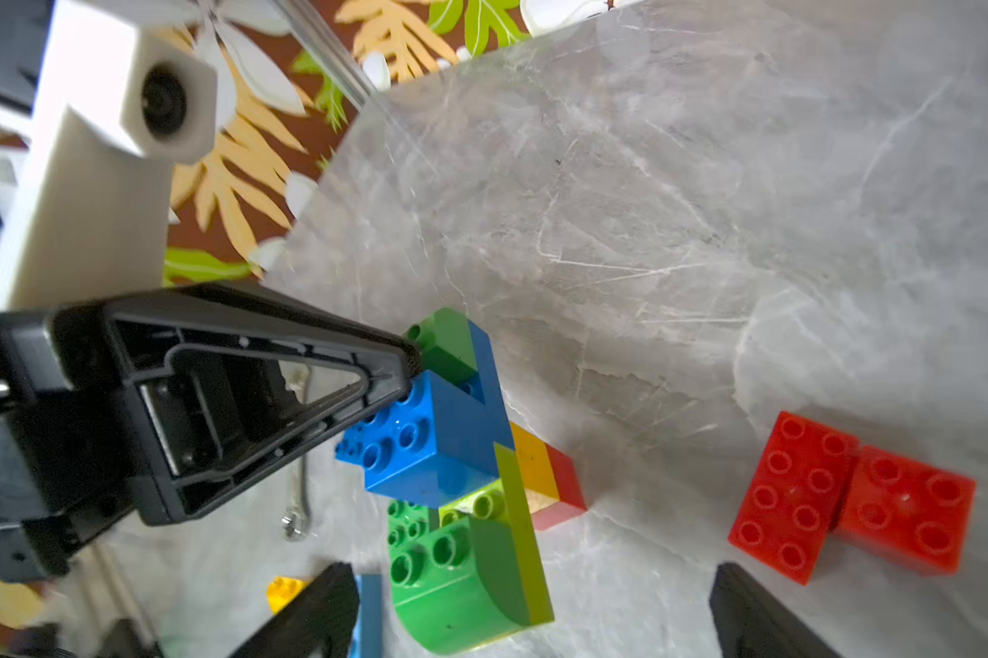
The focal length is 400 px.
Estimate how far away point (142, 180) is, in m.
0.132
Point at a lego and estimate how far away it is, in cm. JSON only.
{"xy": [906, 512], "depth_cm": 14.3}
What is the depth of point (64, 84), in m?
0.104
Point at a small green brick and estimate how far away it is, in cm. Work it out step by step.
Position in the image: (440, 334)
Opposite edges: (429, 316), (466, 380)
Apparent size = sqrt((466 - 429)^2 + (380 - 316)^2) = 74 px
True size: about 3.1 cm
Distance = focal length * true size / apparent size = 400 * 3.1 / 74 = 16.8 cm
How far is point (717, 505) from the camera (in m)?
0.205
